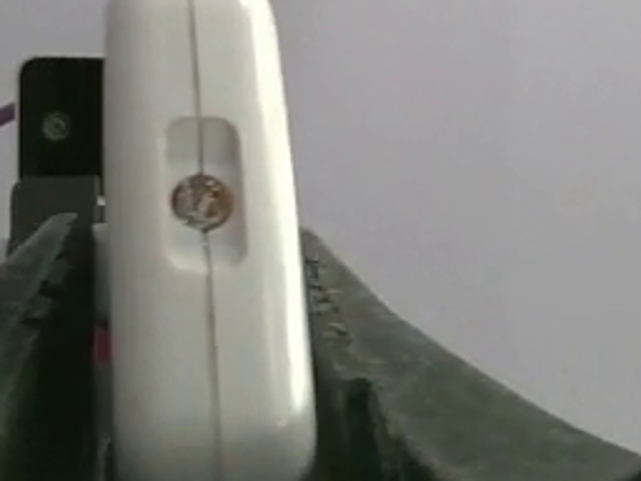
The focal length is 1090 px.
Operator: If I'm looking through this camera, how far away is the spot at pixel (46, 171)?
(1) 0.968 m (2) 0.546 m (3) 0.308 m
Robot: (3) 0.308 m
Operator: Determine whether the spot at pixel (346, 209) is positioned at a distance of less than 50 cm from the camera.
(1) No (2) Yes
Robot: (1) No
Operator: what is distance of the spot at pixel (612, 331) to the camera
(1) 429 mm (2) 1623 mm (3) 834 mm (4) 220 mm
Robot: (3) 834 mm
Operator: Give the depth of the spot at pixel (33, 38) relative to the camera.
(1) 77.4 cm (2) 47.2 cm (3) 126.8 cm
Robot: (1) 77.4 cm
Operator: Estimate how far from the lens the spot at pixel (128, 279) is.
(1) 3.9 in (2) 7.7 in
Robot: (1) 3.9 in
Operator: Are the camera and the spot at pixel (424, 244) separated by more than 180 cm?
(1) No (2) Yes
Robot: (1) No
